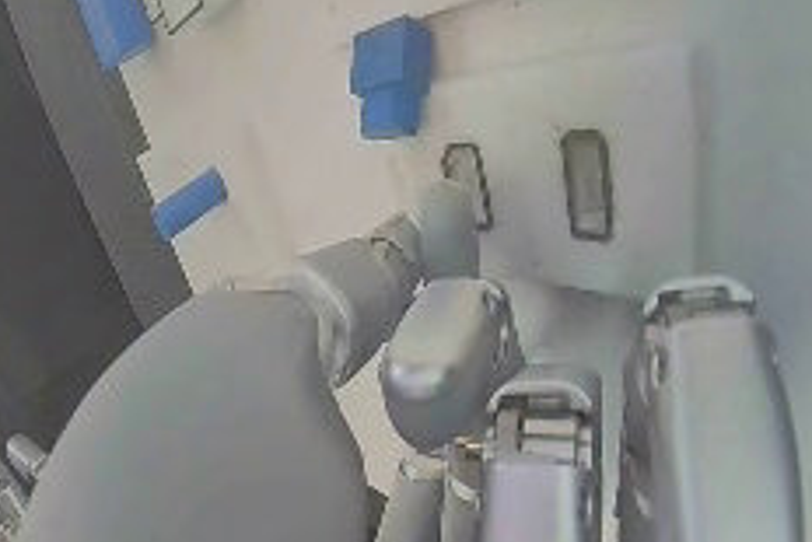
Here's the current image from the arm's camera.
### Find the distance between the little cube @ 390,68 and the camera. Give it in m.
The depth is 0.124 meters.

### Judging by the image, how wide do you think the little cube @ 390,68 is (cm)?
The little cube @ 390,68: about 2.3 centimeters.

